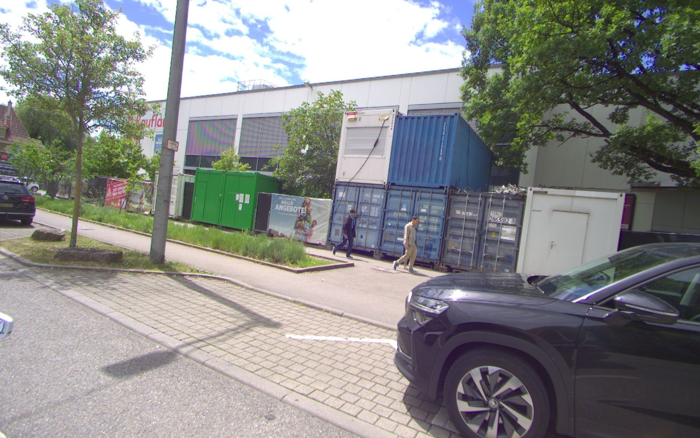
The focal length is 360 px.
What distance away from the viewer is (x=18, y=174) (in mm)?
30629

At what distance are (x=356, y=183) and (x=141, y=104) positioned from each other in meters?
8.10

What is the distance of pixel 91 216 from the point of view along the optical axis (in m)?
15.5

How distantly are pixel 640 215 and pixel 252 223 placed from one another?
67.1ft

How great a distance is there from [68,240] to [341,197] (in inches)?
357

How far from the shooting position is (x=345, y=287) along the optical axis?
7.77 meters

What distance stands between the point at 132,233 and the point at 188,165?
25.7 meters

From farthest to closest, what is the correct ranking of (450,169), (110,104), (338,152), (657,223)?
(657,223) → (338,152) → (450,169) → (110,104)

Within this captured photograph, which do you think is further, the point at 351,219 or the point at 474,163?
the point at 474,163

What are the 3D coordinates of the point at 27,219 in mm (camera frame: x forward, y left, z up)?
(12113, 10895, 283)

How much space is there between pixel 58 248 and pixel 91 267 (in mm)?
2607

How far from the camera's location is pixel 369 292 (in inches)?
295

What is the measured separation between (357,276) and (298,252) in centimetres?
179

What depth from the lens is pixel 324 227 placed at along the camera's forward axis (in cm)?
1526

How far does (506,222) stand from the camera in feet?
37.7

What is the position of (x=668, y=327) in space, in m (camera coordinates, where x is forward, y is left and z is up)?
(2.15, -1.90, -0.57)

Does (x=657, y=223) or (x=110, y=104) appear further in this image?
(x=657, y=223)

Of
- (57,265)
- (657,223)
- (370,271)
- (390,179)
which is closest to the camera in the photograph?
(57,265)

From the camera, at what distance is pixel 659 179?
746 inches

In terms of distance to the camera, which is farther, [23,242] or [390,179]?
[390,179]

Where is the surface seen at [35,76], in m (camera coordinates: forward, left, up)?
(7.28, 6.39, 2.97)

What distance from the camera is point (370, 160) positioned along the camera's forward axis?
14.3 metres

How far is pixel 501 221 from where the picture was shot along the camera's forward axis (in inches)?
455
